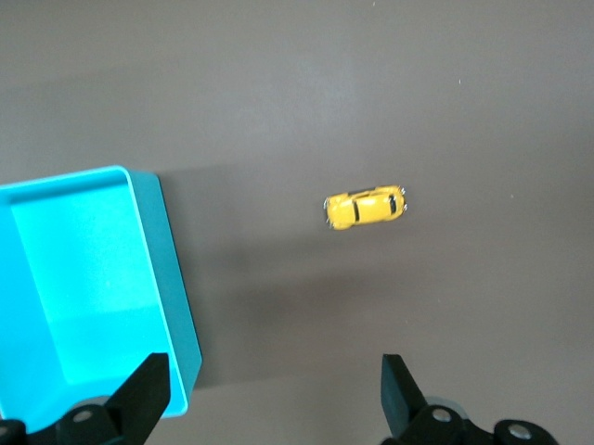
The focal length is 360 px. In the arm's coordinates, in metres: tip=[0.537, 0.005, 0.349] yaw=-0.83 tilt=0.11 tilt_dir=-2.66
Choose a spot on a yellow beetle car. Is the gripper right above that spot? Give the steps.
Yellow beetle car: pixel (378, 204)
Where the gripper would land: (299, 221)
Gap right in the picture ~ 0.105 m
Gap up in the picture ~ 0.027 m
Picture right, in the arm's axes = (cos(yaw), sin(yaw)) = (cos(-0.83), sin(-0.83)) = (0.675, -0.738)
Picture up, in the arm's axes = (-sin(yaw), cos(yaw)) = (0.738, 0.675)
Move = gap right * picture right + gap up * picture up = 0.105 * (0.675, -0.738) + 0.027 * (0.738, 0.675) = (0.091, -0.059) m
Goal = tip + move = (0.537, 0.005) + (0.091, -0.059) = (0.628, -0.054) m
Distance to move = sqrt(0.091**2 + (-0.059)**2) = 0.108 m
Lined up (within 0.02 m)? 0.108 >= 0.02, so no
